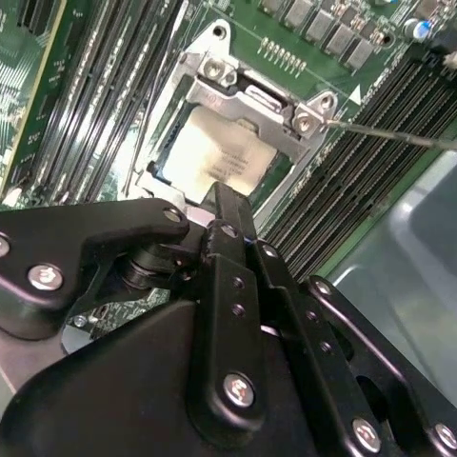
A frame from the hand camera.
I'd like the distance from the camera to the cpu. (in centimetres) 17 cm
Could you estimate how far the metal-framed socket is from the camera? (in centimetres) 16 cm
I need the width of the cpu. (in centimetres) 4 cm
